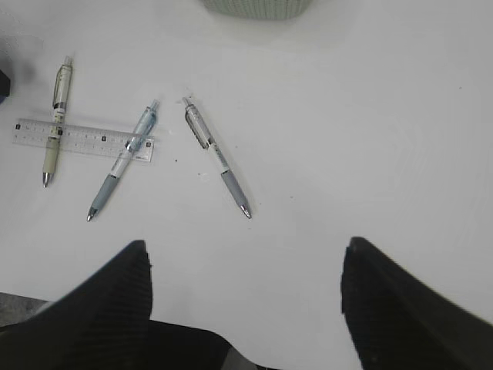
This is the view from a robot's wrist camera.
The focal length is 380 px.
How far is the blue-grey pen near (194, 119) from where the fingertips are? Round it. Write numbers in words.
thirty centimetres
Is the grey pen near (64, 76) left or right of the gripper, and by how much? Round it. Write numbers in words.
left: twenty centimetres
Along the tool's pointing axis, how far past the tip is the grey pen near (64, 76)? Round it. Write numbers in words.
thirty-four centimetres
